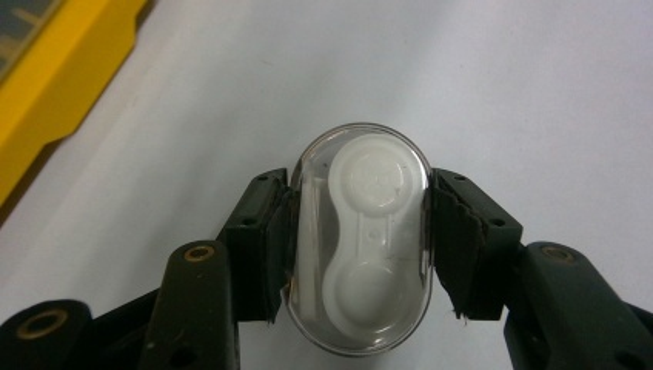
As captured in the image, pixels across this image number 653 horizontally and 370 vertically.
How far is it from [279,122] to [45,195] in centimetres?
9.9

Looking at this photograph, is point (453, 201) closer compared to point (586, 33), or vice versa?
point (453, 201)

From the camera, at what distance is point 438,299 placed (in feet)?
0.402

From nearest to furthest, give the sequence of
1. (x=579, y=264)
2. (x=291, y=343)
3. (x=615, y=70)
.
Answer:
(x=579, y=264) → (x=291, y=343) → (x=615, y=70)

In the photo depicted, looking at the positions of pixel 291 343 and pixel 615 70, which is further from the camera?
pixel 615 70

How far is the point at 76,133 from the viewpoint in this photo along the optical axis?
14.0 centimetres

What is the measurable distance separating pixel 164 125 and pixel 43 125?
4.1cm

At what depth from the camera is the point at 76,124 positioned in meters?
0.137

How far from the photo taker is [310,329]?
8.2 centimetres

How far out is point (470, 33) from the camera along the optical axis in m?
0.148

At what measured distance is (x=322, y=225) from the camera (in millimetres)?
81

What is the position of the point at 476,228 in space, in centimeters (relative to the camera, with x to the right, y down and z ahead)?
(3.1, 0.9, 6.8)

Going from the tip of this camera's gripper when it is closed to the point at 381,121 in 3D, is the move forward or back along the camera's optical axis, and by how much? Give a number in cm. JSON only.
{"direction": "forward", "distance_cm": 2.6}

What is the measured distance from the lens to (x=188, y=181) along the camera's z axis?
5.29 inches

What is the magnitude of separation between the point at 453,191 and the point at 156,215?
4.35 inches

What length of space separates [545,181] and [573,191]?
1.1 centimetres

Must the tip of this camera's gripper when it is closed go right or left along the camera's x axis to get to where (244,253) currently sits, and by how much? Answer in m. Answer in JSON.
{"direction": "left", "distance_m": 0.028}

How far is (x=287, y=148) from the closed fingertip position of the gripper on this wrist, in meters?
0.042

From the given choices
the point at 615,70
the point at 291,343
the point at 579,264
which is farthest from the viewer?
the point at 615,70

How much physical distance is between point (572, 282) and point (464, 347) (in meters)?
0.075

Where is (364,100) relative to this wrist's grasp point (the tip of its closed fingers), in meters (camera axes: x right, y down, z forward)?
(0.006, -0.042, 0.028)

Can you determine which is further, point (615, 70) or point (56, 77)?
point (615, 70)

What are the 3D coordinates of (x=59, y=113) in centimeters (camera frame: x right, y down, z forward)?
(-10.4, -2.8, 12.9)

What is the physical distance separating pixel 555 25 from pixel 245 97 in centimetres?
14.1

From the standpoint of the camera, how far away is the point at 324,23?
15.0 cm

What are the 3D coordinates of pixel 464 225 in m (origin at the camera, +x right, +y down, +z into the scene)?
(0.031, 0.009, 0.073)

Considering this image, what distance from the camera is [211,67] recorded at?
0.146 m
